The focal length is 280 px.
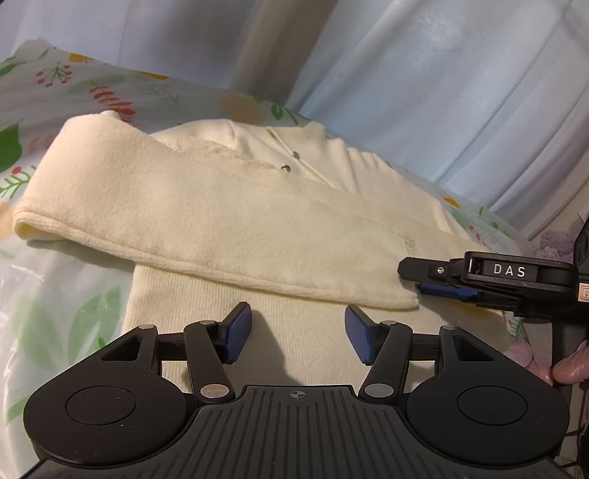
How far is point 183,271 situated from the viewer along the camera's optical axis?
162 mm

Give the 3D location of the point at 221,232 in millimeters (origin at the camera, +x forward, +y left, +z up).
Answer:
(191, 51, 5)

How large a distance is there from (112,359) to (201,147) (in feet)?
0.659

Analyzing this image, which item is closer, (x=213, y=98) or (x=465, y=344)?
(x=465, y=344)

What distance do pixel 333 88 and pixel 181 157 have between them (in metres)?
0.311

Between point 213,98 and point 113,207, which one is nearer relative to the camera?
point 113,207

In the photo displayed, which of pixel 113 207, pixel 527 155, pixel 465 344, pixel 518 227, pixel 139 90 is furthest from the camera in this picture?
pixel 518 227

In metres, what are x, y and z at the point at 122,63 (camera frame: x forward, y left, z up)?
(0.330, 0.288, 0.295)

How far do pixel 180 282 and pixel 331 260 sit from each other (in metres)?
0.116

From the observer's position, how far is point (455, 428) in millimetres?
42

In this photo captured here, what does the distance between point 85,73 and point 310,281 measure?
420 mm

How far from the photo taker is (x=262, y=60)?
0.365m

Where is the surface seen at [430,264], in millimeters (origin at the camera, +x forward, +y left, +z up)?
(199, -105, -19)

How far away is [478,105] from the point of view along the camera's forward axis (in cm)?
40.4

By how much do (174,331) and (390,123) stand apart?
0.486 metres

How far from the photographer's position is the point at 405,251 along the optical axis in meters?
0.263

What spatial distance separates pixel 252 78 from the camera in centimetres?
38.7

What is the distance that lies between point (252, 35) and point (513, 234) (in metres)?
0.692

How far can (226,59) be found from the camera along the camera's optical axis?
358mm

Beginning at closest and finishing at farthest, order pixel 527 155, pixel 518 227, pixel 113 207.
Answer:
1. pixel 113 207
2. pixel 527 155
3. pixel 518 227

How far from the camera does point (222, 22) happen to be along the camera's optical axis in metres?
0.310

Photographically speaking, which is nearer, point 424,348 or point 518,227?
point 424,348

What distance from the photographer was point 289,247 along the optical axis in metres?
0.211
